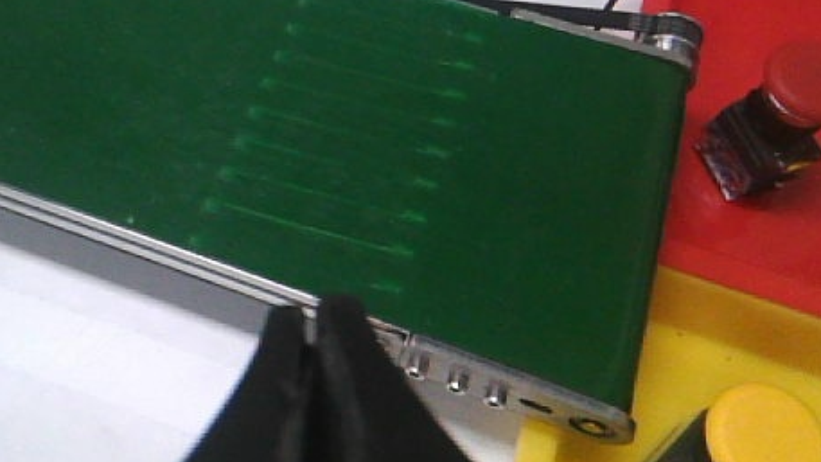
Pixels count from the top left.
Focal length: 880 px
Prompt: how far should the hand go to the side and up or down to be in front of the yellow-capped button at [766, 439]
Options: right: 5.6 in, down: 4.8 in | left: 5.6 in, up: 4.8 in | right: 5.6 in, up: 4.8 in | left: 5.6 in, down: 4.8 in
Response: right: 5.6 in, down: 4.8 in

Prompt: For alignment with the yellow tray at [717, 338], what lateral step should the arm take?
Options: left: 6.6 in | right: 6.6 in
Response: right: 6.6 in

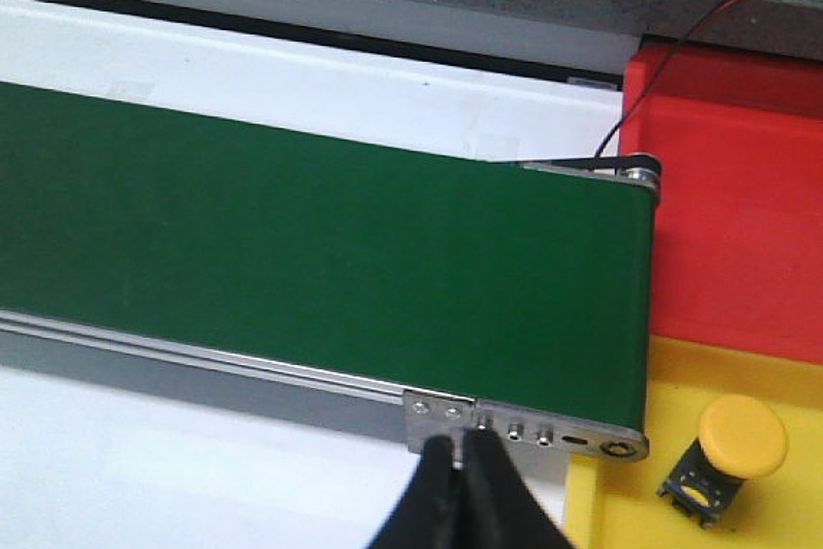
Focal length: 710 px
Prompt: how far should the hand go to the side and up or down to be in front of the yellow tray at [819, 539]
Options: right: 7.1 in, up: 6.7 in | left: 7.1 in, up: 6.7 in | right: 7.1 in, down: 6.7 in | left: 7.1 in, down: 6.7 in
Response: right: 7.1 in, down: 6.7 in

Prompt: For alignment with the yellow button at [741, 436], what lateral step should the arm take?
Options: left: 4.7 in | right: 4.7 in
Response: right: 4.7 in

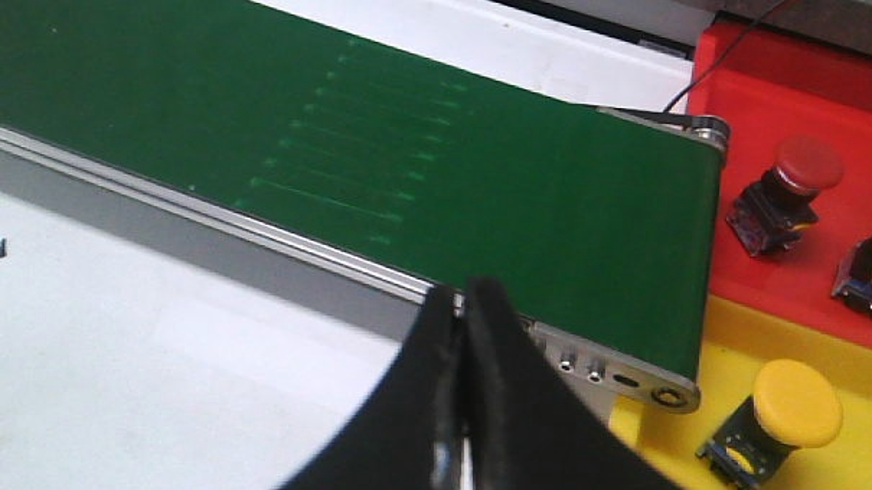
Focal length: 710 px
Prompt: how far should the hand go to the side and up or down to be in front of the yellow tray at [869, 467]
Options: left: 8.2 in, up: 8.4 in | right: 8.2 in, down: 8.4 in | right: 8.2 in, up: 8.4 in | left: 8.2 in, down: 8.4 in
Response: right: 8.2 in, down: 8.4 in

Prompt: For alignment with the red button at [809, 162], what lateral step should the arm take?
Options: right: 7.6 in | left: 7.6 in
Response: right: 7.6 in

